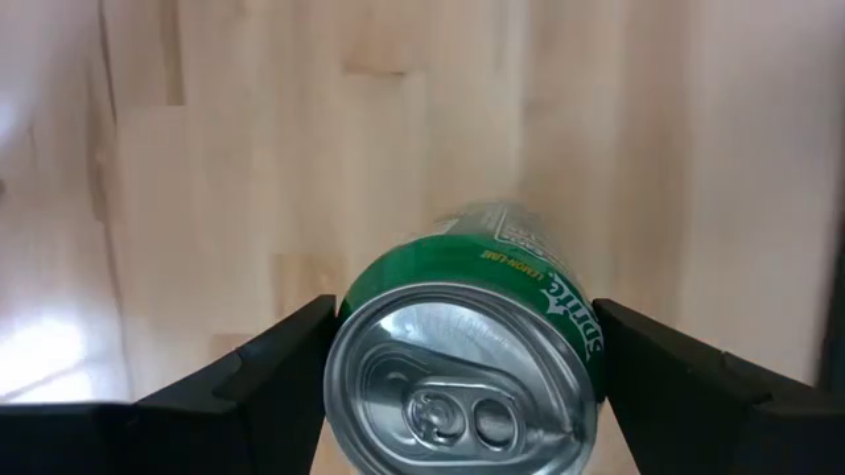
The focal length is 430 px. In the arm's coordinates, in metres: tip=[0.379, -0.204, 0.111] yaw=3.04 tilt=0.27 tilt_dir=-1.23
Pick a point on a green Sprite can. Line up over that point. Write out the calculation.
Green Sprite can: at (465, 356)
Going straight down, the gripper lands at: (465, 316)
Gap right in the image ≈ 0.000 m
Gap up in the image ≈ -0.001 m
Image right, in the arm's axes = (cos(yaw), sin(yaw)) = (cos(3.04), sin(3.04)) = (-0.995, 0.101)
Image up, in the arm's axes = (-sin(yaw), cos(yaw)) = (-0.101, -0.995)
Move = gap right × image right + gap up × image up = 0.000 × (-0.995, 0.101) + (-0.001) × (-0.101, -0.995) = (0.000, 0.001) m
New position = tip + move = (0.379, -0.204) + (0.000, 0.001) = (0.379, -0.203) m
Length of the move = √(0.000² + 0.001²) = 0.001 m
Lined up before the move (within 0.02 m)? 0.001 < 0.02, so yes
